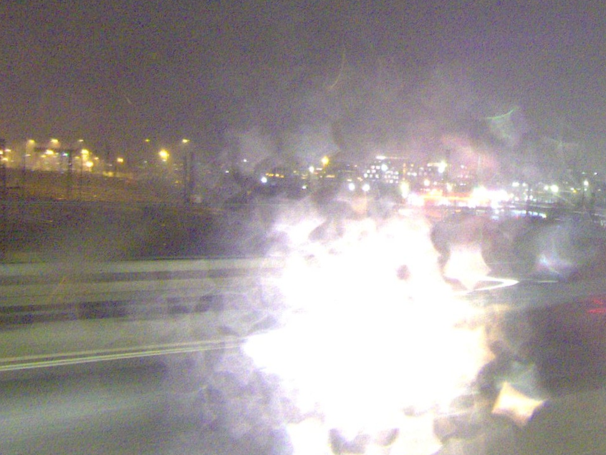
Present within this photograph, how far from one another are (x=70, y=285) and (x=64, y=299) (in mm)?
1106

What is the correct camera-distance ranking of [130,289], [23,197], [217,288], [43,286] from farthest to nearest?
[23,197] > [217,288] > [130,289] > [43,286]

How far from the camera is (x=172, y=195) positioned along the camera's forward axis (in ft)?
31.9

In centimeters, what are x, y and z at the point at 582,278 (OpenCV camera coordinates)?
(216, 39, 448)

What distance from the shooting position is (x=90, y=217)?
9491mm

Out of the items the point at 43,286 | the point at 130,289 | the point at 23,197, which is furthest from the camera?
the point at 23,197

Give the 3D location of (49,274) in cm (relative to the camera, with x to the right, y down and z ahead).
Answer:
(-243, 43, 663)

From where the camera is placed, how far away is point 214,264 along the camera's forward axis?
709 cm

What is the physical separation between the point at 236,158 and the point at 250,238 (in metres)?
18.0

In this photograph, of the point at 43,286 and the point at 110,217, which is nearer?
the point at 43,286

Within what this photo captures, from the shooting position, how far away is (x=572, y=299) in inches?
176

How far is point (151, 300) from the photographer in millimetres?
7391

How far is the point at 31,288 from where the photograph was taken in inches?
256

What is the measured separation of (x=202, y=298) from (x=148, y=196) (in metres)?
2.43

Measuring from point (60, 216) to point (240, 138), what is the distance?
18651 mm

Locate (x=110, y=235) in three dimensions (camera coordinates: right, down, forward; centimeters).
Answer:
(-271, 10, 956)

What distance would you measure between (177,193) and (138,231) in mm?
769

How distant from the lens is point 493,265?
4866mm

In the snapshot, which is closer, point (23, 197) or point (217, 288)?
point (217, 288)

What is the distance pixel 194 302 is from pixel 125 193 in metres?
2.55

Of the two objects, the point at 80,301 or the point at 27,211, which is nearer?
the point at 80,301

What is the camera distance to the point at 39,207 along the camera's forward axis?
9.29 metres

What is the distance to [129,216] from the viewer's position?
378 inches
